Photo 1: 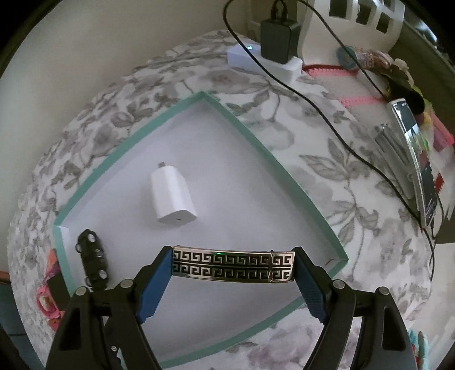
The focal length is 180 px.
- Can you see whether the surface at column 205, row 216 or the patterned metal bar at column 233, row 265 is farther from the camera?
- The surface at column 205, row 216.
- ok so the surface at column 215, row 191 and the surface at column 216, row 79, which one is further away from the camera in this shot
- The surface at column 216, row 79.
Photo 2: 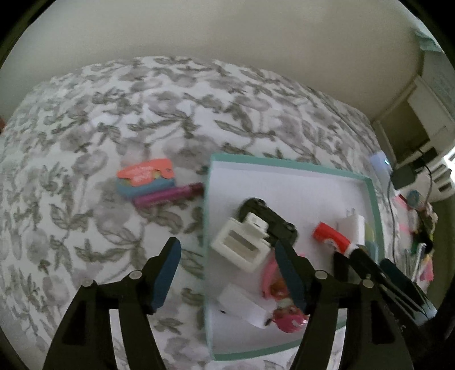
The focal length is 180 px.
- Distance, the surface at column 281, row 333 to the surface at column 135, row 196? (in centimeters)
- Around 24.5 cm.
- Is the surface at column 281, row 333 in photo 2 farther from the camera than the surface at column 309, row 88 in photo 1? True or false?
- False.
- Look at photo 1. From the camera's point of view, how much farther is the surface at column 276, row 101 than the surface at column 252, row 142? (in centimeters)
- Around 3.6 cm.
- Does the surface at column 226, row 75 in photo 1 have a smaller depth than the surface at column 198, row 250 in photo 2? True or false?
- False.
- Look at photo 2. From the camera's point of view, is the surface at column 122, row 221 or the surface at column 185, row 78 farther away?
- The surface at column 185, row 78.
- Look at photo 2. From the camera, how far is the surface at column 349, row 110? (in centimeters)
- Around 37.6 cm.
